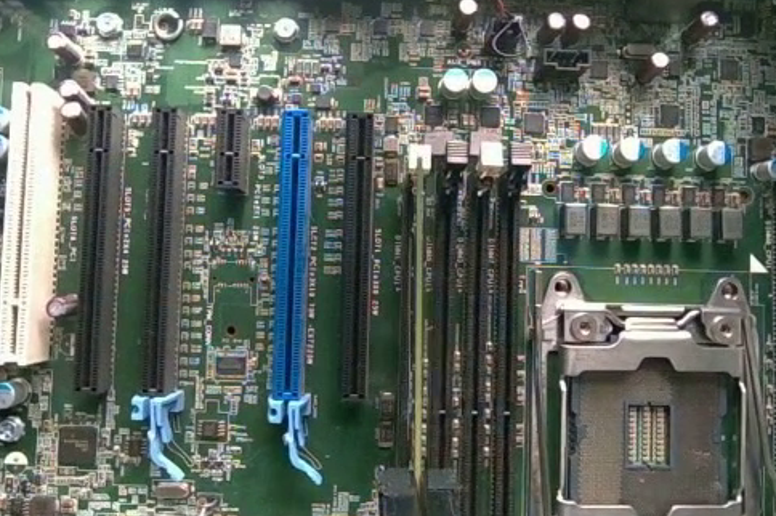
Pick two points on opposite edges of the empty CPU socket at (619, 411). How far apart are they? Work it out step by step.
Actual size ~ 6.5 cm
Edge pixels: (551, 414), (745, 408)
Apparent size = sqrt((745 - 551)**2 + (414 - 408)**2) = 194 px
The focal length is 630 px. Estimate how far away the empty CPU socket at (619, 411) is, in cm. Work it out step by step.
Depth = focal length * actual size / apparent size = 630 * 6.5 / 194 = 21.1 cm
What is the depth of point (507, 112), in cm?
21.3
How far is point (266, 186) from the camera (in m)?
0.209
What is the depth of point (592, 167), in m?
0.212
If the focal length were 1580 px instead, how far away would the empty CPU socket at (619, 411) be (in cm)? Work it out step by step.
Depth = focal length * actual size / apparent size = 1580 * 6.5 / 194 = 52.9 cm
